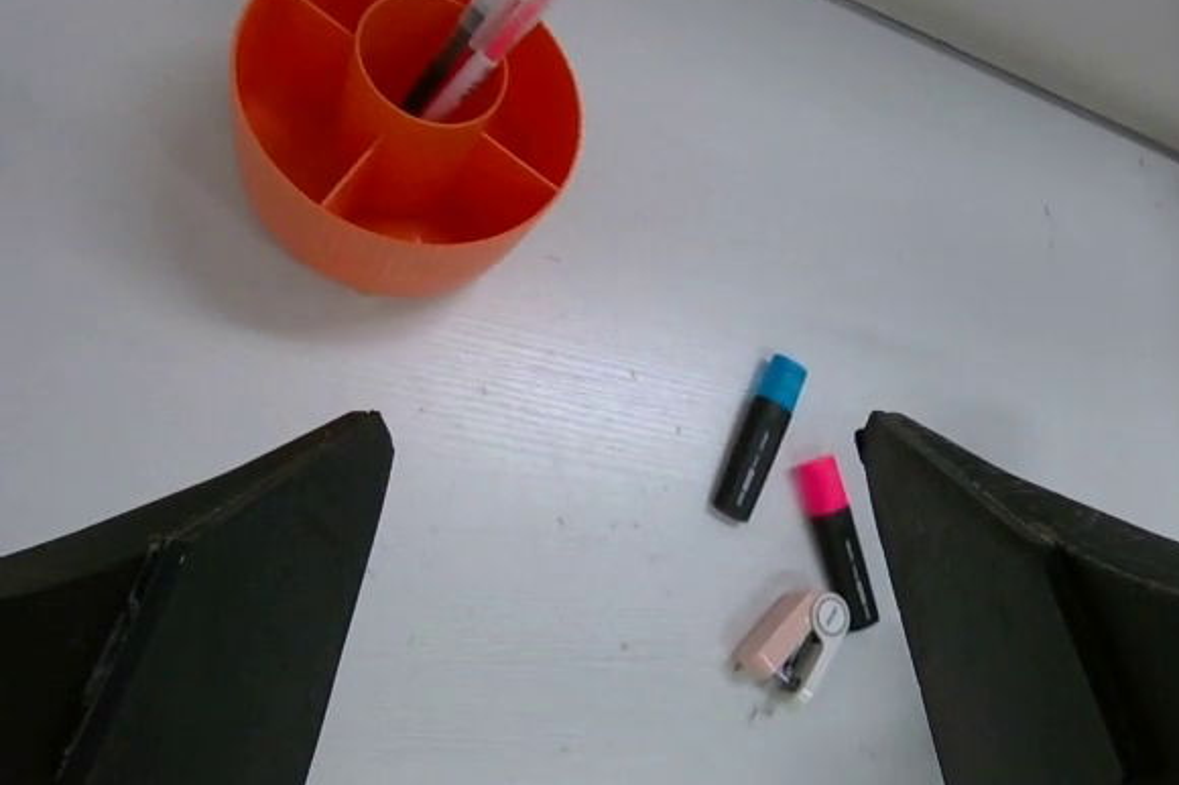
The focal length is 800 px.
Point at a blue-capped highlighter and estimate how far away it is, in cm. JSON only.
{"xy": [765, 421], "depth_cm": 47.6}
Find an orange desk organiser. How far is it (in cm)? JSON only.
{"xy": [395, 202], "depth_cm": 37.2}
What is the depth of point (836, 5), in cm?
62.8
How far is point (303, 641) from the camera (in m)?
0.114
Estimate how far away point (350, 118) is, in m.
0.330
